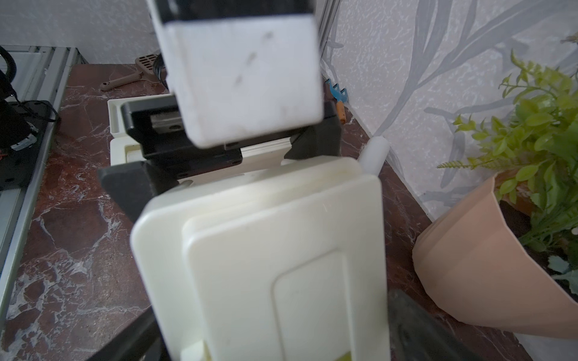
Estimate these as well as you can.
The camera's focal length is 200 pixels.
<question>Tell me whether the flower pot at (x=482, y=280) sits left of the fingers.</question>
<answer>nope</answer>
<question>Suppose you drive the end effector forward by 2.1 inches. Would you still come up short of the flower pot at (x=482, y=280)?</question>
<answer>yep</answer>
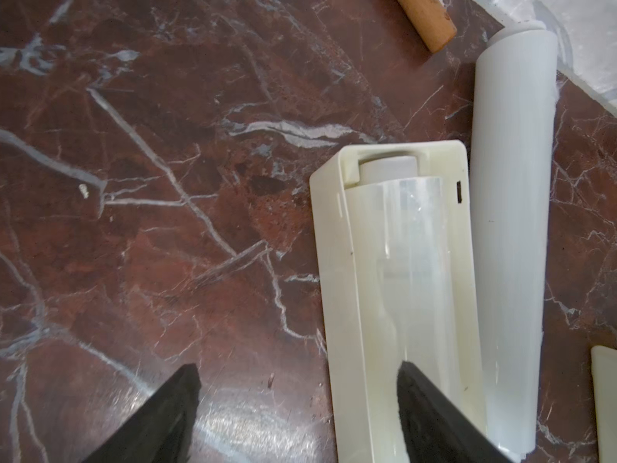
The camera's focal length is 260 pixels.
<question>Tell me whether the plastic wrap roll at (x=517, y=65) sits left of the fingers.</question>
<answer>nope</answer>
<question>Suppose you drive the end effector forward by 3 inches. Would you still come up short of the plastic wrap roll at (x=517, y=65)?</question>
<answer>yep</answer>
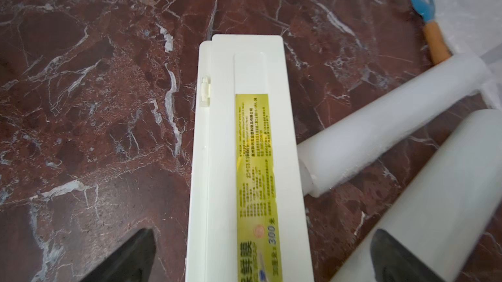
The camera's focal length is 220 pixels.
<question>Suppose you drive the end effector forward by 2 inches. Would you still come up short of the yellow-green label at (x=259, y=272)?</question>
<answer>nope</answer>
